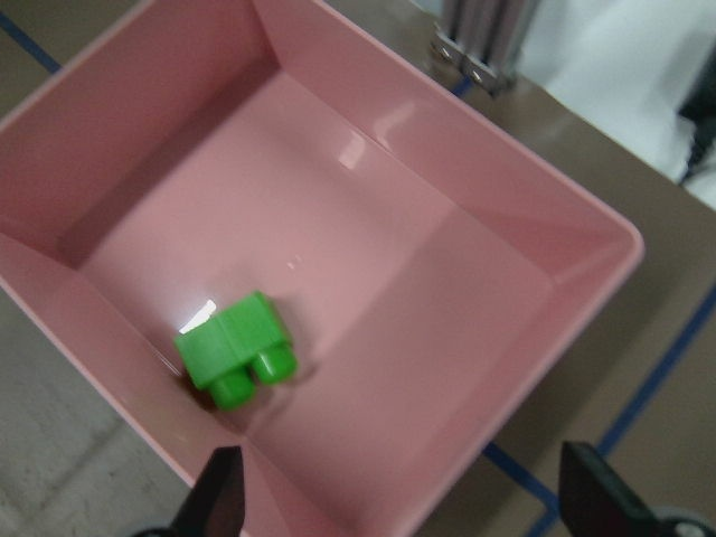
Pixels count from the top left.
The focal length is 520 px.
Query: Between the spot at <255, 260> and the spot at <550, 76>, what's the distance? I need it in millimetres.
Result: Approximately 302 millimetres
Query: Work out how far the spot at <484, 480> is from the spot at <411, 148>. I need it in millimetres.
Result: Approximately 227 millimetres
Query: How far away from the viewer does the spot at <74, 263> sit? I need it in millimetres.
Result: Approximately 385 millimetres
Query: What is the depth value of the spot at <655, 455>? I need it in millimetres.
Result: Approximately 331 millimetres
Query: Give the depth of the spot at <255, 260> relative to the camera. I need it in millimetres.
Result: Approximately 379 millimetres
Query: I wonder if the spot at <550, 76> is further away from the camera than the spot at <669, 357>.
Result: Yes
